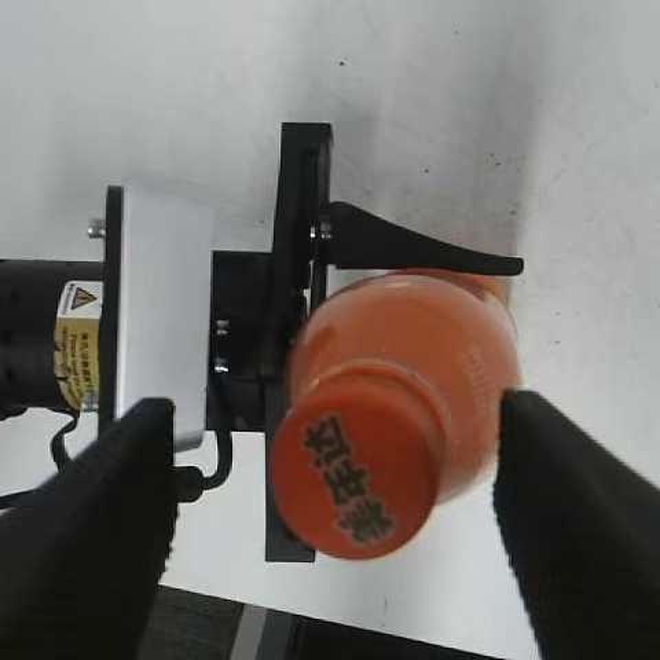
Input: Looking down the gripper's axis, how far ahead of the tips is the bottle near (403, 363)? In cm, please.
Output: The gripper's remaining advance to be level with the bottle near (403, 363) is 1.6 cm.
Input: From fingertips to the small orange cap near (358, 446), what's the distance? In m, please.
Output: The small orange cap near (358, 446) is located 0.014 m from the end effector's fingertips.
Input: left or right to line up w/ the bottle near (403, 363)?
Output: From the hand's current position, the bottle near (403, 363) is to the right.
